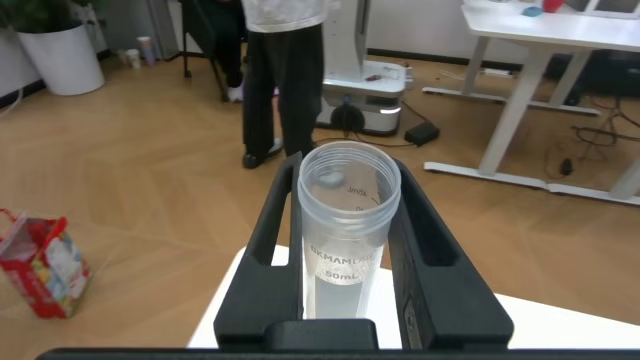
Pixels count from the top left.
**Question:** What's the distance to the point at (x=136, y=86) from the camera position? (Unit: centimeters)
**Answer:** about 235.1 centimeters

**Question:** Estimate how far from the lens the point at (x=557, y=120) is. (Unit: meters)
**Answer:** about 2.109 meters

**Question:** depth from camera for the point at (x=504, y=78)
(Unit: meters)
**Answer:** about 2.625 meters

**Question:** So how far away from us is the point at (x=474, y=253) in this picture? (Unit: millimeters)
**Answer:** about 1274 millimeters

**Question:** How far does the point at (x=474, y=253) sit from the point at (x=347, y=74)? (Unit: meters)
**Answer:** about 1.114 meters

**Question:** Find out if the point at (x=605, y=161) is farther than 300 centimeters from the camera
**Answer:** no

